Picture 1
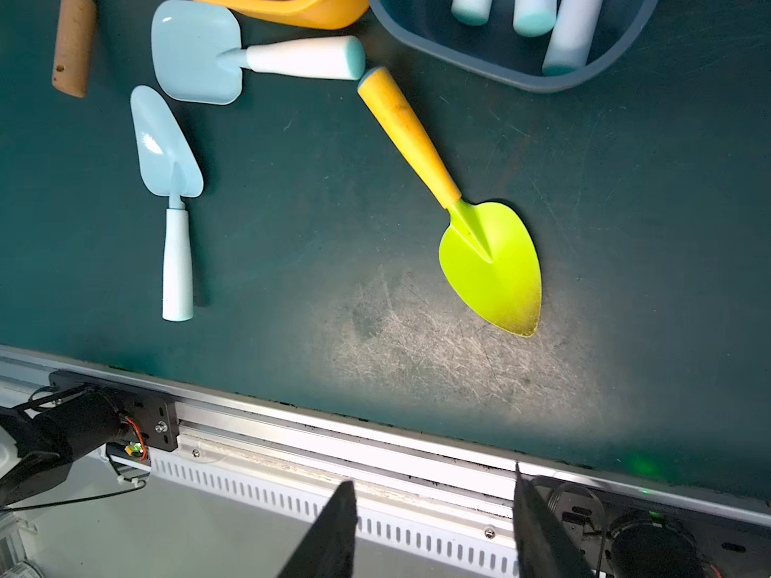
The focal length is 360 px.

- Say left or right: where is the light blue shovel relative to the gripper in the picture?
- Left
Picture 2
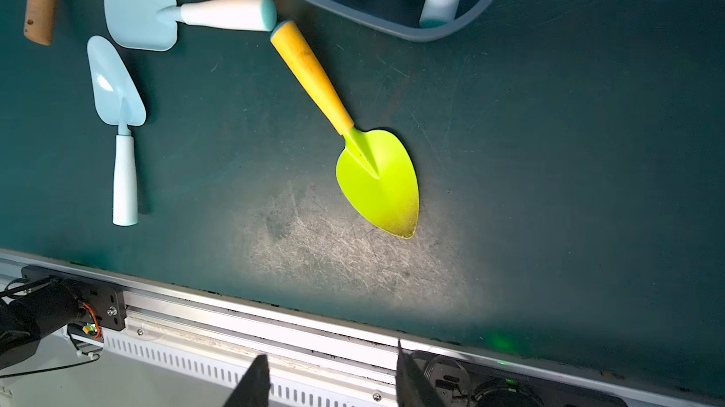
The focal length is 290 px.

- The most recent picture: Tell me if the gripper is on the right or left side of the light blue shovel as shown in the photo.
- Right
